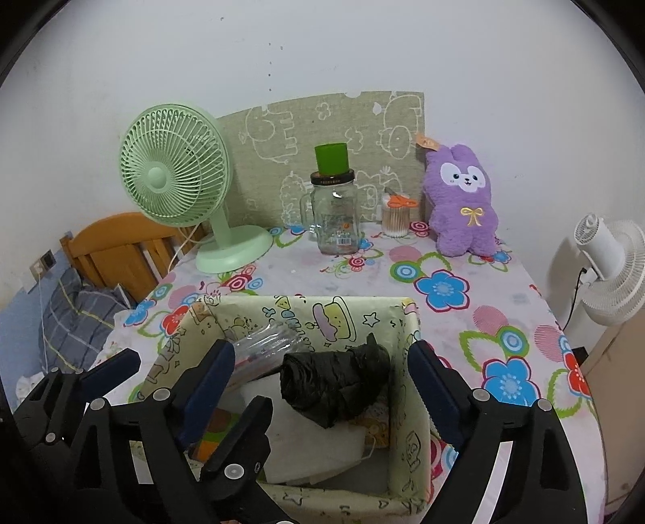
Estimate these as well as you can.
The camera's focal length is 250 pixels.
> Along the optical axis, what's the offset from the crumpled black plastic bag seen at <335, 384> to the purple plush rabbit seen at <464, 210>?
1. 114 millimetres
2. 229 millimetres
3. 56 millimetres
2
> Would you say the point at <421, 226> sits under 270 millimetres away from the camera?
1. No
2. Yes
1
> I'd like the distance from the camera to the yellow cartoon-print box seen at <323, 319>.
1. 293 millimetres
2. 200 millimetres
2
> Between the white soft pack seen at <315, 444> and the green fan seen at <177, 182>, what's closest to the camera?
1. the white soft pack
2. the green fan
1
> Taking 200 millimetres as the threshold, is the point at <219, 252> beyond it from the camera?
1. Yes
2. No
1
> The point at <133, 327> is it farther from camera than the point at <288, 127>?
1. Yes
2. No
2
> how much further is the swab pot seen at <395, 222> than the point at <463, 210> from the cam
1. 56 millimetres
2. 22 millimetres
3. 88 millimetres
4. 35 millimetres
3
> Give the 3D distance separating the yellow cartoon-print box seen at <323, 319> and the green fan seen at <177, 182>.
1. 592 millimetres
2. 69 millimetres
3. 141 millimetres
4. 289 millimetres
4
